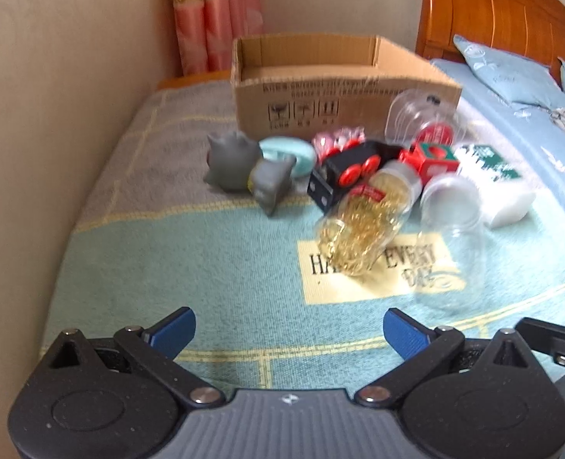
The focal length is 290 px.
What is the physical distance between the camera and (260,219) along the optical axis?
0.756 ft

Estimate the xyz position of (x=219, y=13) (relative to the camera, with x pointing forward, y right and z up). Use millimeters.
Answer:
(472, -135, 457)

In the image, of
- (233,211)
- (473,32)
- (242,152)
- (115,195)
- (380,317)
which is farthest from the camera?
(473,32)

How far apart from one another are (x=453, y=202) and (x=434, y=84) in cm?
14.6

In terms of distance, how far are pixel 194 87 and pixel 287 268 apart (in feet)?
1.198

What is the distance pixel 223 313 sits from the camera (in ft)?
0.588

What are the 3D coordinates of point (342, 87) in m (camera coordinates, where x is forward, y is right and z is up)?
(0.246, 0.055, 0.135)

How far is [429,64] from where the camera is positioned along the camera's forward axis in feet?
0.978

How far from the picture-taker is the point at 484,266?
0.632 ft

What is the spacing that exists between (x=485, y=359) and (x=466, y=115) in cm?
44.2

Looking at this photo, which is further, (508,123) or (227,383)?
(508,123)

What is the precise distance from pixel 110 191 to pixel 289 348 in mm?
240

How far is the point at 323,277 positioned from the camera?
0.195 metres

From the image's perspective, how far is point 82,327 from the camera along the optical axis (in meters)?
0.169

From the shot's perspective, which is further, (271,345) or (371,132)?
(371,132)

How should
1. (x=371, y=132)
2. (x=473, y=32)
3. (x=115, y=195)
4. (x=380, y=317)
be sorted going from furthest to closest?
(x=473, y=32)
(x=371, y=132)
(x=115, y=195)
(x=380, y=317)

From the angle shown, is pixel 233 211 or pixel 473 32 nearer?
pixel 233 211

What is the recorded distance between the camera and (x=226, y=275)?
0.652 feet

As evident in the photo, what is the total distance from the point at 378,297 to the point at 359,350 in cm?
4.0

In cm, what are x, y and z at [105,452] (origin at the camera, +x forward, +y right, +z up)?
(3.2, -3.2, -3.9)

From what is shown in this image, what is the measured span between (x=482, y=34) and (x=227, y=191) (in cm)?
140.7

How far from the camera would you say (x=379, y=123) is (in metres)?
0.283

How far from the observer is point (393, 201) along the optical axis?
0.198 m
